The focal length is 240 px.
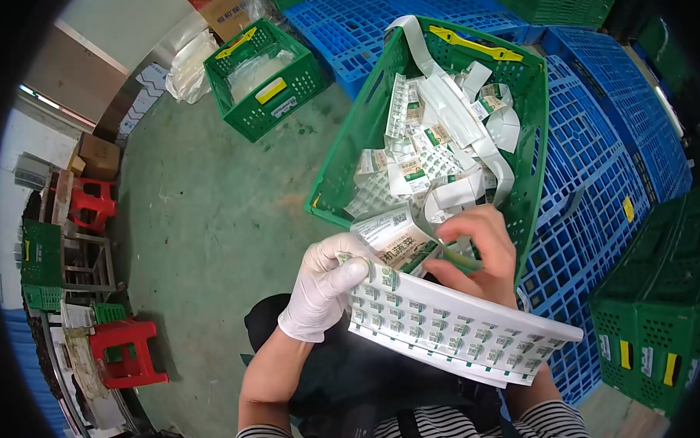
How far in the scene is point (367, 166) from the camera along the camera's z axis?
0.554 m

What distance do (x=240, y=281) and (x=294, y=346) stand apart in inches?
26.50

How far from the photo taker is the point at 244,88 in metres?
0.951

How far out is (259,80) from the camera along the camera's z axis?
93.9 cm

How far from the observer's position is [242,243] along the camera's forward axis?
83.2 cm

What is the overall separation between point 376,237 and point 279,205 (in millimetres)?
685

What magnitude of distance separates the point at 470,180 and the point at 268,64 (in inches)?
41.50

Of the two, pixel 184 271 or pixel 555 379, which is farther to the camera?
pixel 184 271

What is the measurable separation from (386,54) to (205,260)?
965mm

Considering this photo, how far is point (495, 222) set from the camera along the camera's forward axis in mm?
186

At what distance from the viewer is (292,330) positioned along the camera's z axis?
22.8 centimetres

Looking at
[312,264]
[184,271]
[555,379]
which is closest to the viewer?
[312,264]

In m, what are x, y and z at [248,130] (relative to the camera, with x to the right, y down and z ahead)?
(-0.394, -0.344, 0.833)

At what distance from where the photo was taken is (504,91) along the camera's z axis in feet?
1.677

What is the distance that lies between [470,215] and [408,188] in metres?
0.397

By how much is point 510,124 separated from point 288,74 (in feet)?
2.375

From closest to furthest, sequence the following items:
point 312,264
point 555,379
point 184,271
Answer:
1. point 312,264
2. point 555,379
3. point 184,271

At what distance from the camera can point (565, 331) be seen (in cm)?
9.8

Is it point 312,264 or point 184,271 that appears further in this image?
point 184,271

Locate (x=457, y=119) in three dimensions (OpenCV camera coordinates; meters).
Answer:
(0.269, -0.256, 0.529)

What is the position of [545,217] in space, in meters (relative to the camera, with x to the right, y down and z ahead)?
(0.525, -0.009, 0.489)

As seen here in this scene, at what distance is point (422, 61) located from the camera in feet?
1.920
